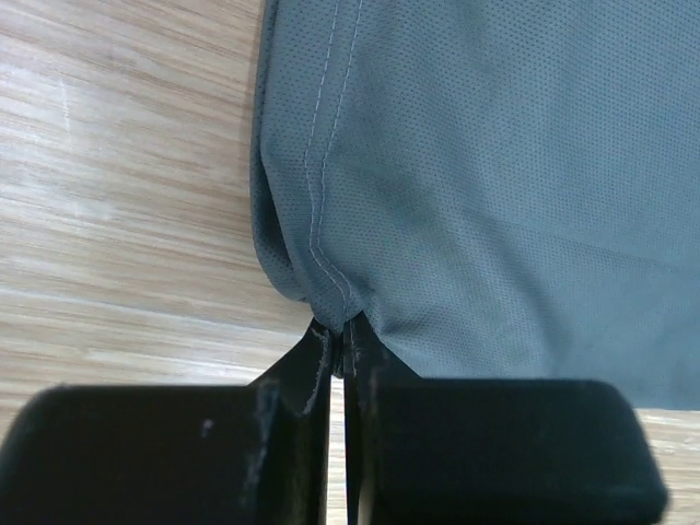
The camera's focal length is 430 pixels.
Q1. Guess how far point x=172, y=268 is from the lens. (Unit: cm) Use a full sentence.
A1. Relative to the camera, point x=172, y=268 sits at a depth of 13.2 centimetres.

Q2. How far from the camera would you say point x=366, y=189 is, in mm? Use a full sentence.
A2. From where the picture was taken, point x=366, y=189 is about 137 millimetres away.

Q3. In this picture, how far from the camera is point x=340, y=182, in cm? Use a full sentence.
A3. Point x=340, y=182 is at a depth of 13.4 centimetres.

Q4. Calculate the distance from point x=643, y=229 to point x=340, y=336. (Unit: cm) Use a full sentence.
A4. From point x=643, y=229 to point x=340, y=336 it is 13.1 centimetres.

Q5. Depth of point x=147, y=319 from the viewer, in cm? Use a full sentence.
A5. In camera coordinates, point x=147, y=319 has a depth of 13.8 centimetres.

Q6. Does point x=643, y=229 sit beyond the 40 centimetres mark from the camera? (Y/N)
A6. N

